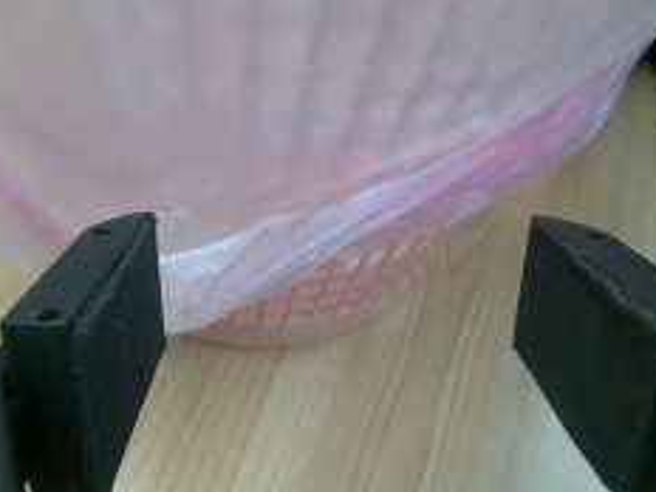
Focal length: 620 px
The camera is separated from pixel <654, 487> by 8.2 centimeters.
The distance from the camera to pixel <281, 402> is 24.3 centimeters.
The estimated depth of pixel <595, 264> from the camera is 9.3 centimeters.
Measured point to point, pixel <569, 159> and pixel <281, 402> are 22.0 centimeters apart.
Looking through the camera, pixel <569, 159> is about 35.3 centimeters away.
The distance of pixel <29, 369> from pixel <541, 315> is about 8.1 centimeters.
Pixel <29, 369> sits 7.4 centimeters from the camera.
